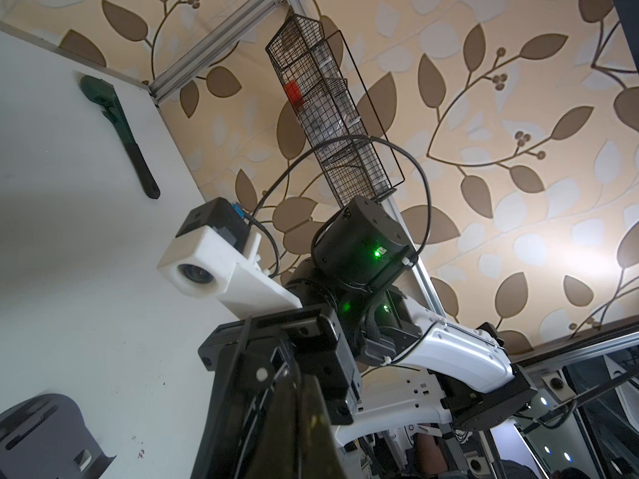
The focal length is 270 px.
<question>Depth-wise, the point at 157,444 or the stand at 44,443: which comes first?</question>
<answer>The stand at 44,443</answer>
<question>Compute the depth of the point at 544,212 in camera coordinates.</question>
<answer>65.7 cm</answer>
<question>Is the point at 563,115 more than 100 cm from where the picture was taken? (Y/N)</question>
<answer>N</answer>
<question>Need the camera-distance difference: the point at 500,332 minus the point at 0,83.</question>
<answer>40.0 cm</answer>
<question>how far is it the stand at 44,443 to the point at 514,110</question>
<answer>90.1 cm</answer>
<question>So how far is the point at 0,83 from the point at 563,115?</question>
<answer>99.0 cm</answer>
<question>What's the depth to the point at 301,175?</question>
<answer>71.6 cm</answer>
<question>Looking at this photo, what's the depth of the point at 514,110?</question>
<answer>62.4 cm</answer>
